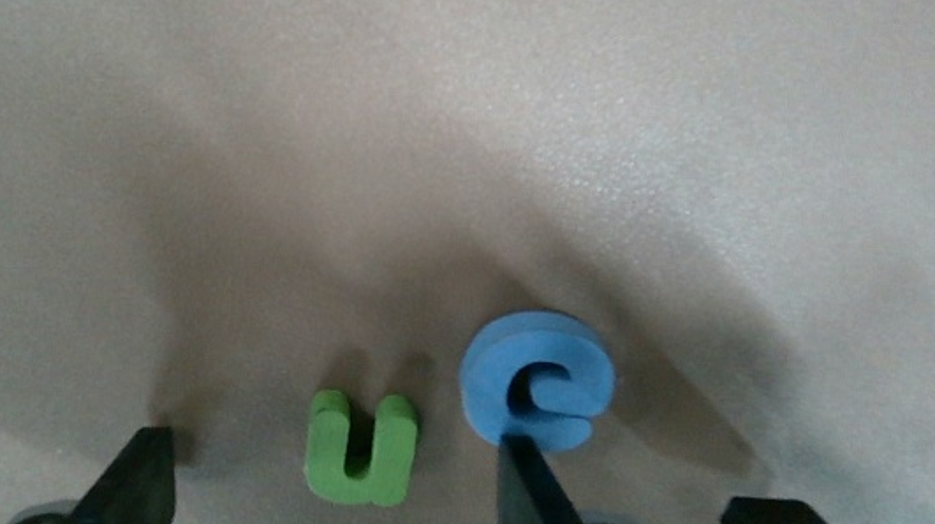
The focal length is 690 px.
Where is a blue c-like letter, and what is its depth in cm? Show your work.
Pixel: (537, 382)
Edge pixels: (460, 367), (611, 392)
Apparent size = sqrt((611 - 460)**2 + (392 - 367)**2) = 153 px
Actual size ~ 3.0 cm
Distance from the camera = focal length * actual size / apparent size = 690 * 3.0 / 153 = 13.5 cm
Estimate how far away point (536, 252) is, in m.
0.138
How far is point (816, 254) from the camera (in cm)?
14.0
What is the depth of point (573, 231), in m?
0.137
